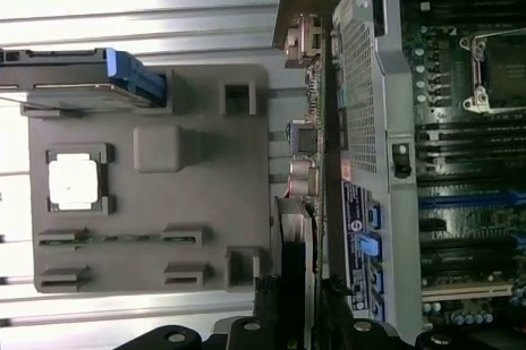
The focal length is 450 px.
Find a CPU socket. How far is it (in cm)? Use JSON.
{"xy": [515, 66], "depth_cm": 40.4}
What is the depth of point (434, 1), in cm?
39.8
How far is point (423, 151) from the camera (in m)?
0.40
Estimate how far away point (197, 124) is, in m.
0.41
